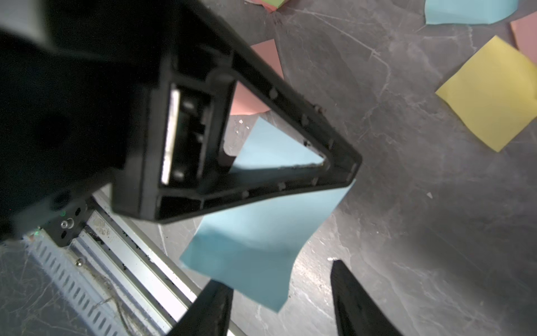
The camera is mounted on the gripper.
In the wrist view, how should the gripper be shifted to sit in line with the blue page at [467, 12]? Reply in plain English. The alignment correction needed for the blue page at [467, 12] in the end effector's frame is 7.4 inches right and 5.2 inches up.
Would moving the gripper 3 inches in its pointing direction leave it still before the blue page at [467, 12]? yes
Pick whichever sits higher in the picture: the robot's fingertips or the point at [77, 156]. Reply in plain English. In the picture, the point at [77, 156] appears higher than the robot's fingertips.
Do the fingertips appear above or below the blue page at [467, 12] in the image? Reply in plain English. In the image, the fingertips are below the blue page at [467, 12].
